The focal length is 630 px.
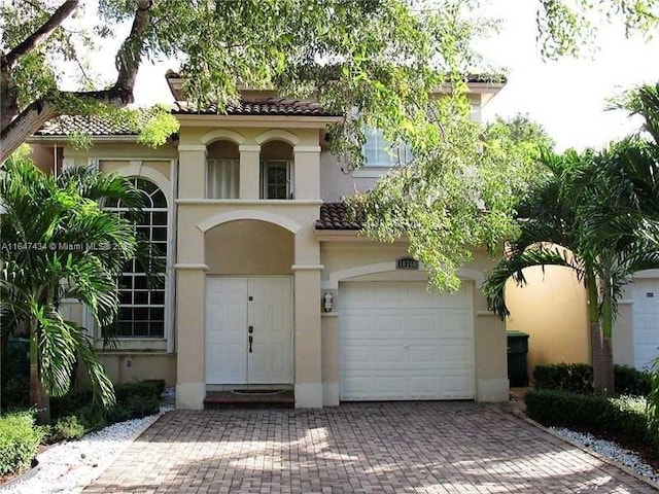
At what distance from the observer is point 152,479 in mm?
7500

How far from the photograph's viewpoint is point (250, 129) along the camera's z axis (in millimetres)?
12547

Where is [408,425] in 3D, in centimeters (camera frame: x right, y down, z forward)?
(131, 297, 1054)

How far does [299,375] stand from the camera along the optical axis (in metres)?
12.1

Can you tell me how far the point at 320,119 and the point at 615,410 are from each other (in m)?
7.23

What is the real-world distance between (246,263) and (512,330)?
7.01m

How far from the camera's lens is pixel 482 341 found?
12.7m

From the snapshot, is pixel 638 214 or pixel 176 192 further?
pixel 176 192

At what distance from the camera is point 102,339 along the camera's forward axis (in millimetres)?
13734

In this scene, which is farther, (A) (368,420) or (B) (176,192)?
(B) (176,192)

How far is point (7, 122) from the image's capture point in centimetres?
718

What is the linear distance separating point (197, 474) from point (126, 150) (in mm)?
8552

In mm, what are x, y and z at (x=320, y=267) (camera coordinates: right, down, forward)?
(-171, 392, 12383)

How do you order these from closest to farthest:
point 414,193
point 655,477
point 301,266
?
point 655,477 → point 414,193 → point 301,266

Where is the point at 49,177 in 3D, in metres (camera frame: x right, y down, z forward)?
(-4.27, -1.06, 9.69)

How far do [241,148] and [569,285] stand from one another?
26.9ft

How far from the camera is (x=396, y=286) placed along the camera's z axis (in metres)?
13.0

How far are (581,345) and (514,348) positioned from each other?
4.79ft

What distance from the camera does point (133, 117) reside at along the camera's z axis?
8.68 m

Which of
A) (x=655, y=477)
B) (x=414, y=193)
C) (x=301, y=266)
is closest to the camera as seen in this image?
(x=655, y=477)

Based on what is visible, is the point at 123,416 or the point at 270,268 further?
the point at 270,268

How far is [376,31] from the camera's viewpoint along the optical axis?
6898mm

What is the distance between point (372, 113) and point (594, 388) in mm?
6212
